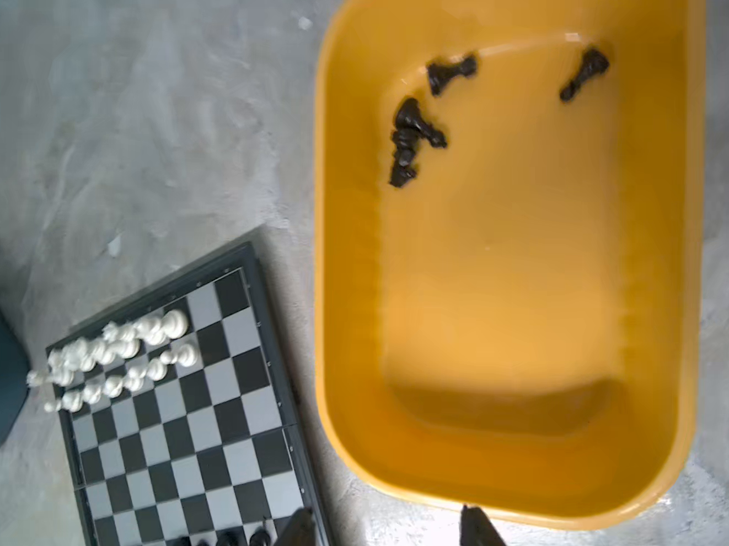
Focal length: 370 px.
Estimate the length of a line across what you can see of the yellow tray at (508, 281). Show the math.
Actual size ≈ 16.2 cm
Edges: (316, 259), (699, 259)
Apparent size = 699 - 316 = 383 px
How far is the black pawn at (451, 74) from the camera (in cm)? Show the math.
Actual size ≈ 2.9 cm
Edges: (428, 80), (477, 69)
Apparent size = sqrt((477 - 428)^2 + (80 - 69)^2) = 50 px
Depth = focal length * actual size / apparent size = 370 * 2.9 / 50 = 21.5 cm
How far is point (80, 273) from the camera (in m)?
0.36
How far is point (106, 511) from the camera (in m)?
0.32
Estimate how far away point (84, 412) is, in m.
0.33
